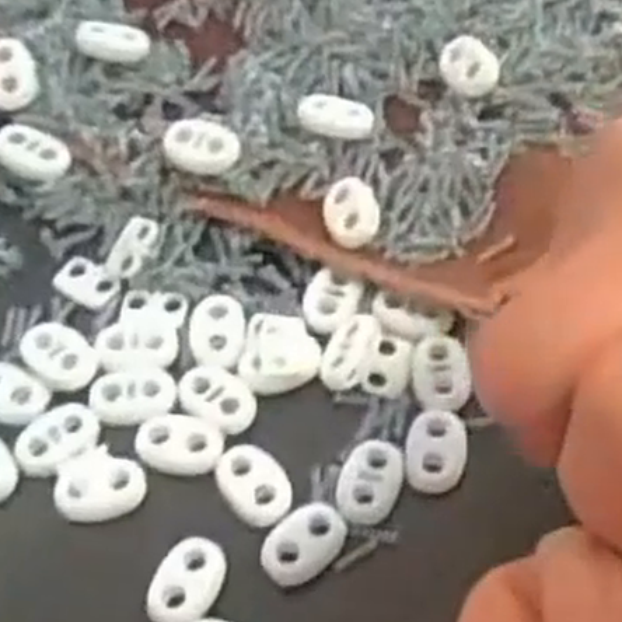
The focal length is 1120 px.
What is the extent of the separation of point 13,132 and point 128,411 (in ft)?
0.34

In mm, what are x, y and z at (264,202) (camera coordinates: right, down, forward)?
(-13, -31, 327)

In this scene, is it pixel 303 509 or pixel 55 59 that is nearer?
pixel 303 509

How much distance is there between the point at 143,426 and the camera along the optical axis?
0.29 metres

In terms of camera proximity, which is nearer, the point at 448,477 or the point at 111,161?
the point at 448,477

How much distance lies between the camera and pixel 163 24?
0.39m

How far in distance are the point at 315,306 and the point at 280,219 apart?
29mm

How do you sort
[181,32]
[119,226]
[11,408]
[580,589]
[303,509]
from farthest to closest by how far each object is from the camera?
[181,32], [119,226], [11,408], [303,509], [580,589]

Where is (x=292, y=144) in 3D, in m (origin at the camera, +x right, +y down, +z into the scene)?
(-0.005, -0.049, 0.338)

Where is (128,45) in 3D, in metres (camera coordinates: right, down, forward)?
(-0.057, -0.082, 0.361)

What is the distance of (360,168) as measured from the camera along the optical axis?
33.6cm

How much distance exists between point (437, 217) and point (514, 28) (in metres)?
0.08

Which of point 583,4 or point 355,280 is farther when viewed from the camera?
point 583,4

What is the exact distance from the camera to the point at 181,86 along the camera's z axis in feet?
1.20

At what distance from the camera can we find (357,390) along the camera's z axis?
0.29 m

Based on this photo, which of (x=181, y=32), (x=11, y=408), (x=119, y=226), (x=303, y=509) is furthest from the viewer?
(x=181, y=32)

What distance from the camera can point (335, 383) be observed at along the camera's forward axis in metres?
0.29

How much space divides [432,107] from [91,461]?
0.15 metres

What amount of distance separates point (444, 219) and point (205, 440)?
9.4 cm

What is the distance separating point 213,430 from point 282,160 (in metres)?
0.09

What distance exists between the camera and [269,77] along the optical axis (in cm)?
35.7

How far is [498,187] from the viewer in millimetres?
328

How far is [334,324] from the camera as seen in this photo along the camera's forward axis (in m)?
0.31
